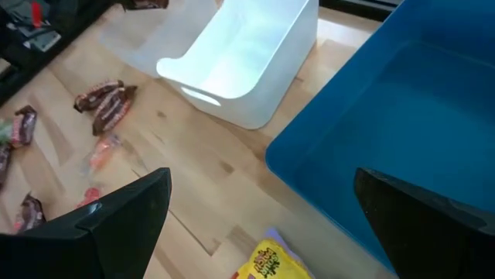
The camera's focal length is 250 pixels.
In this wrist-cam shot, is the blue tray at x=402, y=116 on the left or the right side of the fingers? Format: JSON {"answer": "right"}
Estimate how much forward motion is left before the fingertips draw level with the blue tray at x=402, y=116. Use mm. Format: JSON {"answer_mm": 159}
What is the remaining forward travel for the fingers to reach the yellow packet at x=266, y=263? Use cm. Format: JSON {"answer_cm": 8}
